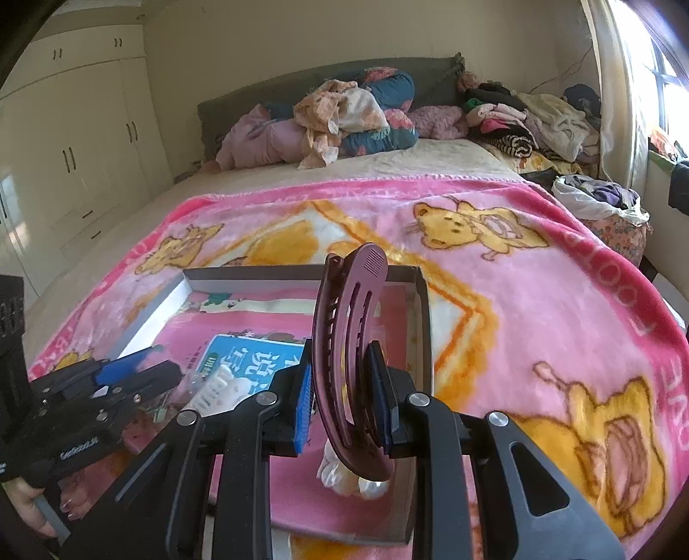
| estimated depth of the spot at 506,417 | 0.065 m |
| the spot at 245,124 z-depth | 1.503 m |
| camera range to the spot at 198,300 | 0.311 m |
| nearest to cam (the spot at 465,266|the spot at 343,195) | the spot at 465,266 |
